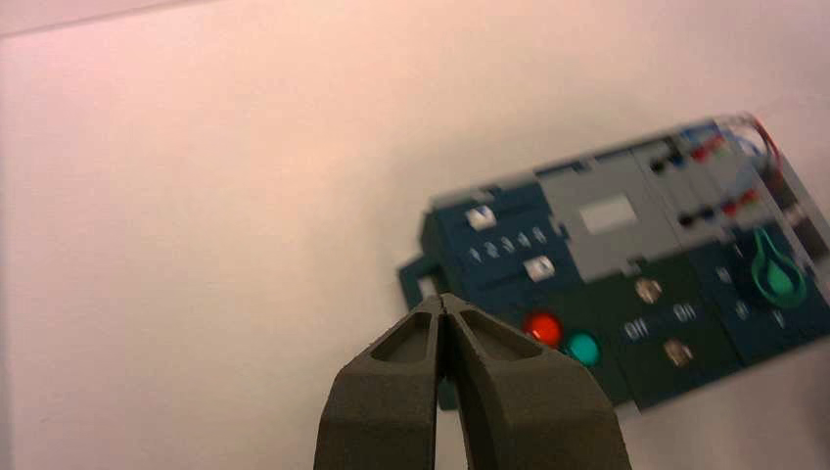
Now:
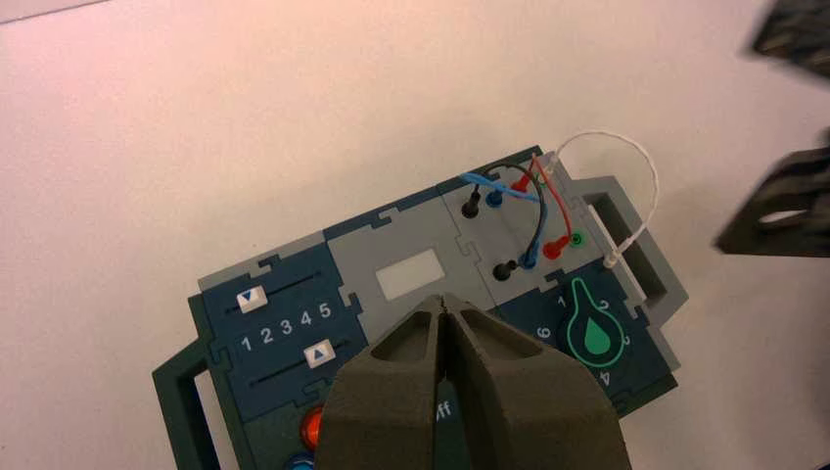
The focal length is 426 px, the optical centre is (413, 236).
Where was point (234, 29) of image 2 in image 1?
[277, 42]
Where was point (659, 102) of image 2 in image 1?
hidden
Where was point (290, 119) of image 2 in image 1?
[326, 129]
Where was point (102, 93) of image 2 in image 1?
[153, 96]
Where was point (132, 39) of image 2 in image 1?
[183, 47]
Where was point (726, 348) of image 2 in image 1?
hidden
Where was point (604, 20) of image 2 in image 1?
[628, 47]
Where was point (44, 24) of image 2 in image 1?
[104, 31]
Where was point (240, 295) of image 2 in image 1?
moved
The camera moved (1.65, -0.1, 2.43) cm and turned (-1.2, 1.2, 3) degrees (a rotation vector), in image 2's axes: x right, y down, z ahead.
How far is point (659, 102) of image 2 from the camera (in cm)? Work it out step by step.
Match in image 1: hidden, so can't triangulate
Estimated depth ≈ 49.5 cm
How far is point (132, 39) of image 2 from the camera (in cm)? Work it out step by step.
Match in image 1: (183, 47)
Lens distortion: small
Corrected for the turn = (183, 47) rotated by (1.2, -1.2, -3) degrees = (159, 47)
Parallax in x = 159 − 132 = 27 px
Pixels from centre = 159 − 413 = -254 px
Depth = (focal length × move right − pixels from centre × move ahead) ÷ parallax = (426 × 1.65 − (-254) × 2.43) ÷ 27 = (702.9 − (-617.22)) ÷ 27 = 1320.12 ÷ 27 = 48.9 cm
